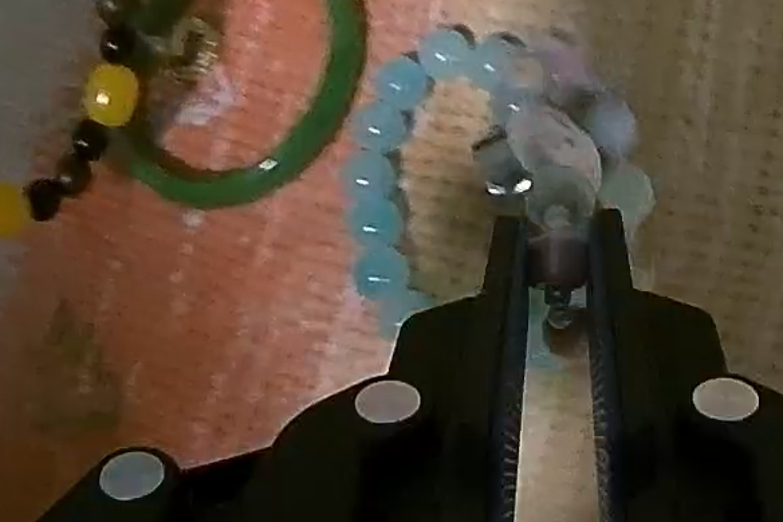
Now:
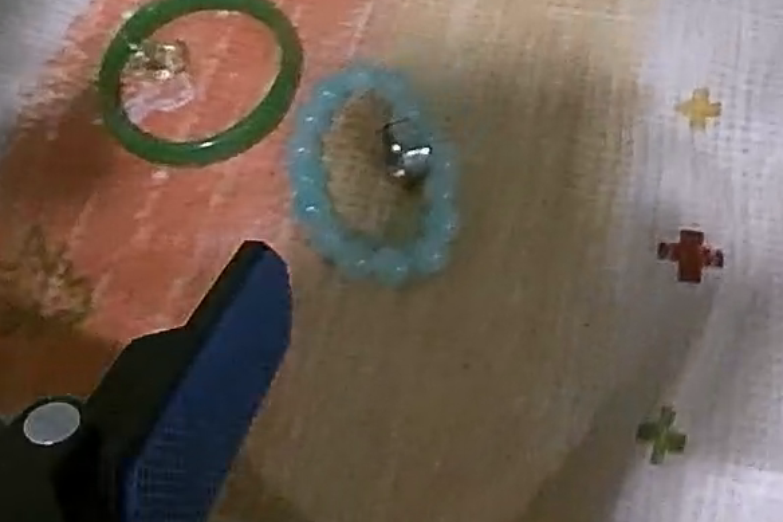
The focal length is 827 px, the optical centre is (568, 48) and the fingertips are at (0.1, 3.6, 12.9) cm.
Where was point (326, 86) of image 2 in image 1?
[401, 69]
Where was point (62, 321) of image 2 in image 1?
[95, 426]
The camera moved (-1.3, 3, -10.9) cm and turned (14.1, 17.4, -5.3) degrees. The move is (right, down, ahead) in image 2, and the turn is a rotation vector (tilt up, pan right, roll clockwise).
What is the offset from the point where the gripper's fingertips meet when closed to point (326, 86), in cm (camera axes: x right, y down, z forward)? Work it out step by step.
In image 1: (401, 69)
Lens distortion: small
Without the rotation = (401, 69) rotated by (-14.1, -17.4, 5.3) degrees = (88, 264)
Disparity in x = 88 - 326 = -238 px
Pixels from centre = 88 - 568 = -480 px
Depth = (focal length * move right - pixels from centre * move ahead) / disparity = (827 * (-1.3) - (-480) * (-10.9)) / (-238) = (-1075.1 - 5232) / (-238) = -6307.1 / (-238) = 26.5 cm
Right of the camera: about -8.0 cm
Down from the camera: about 1.2 cm
Offset = (right, down, depth) - fingertips = (-8.0, 1.2, 26.5) - (0.1, 3.6, 12.9) = (-8.1, -2.4, 13.6) cm
Between the fingers? no
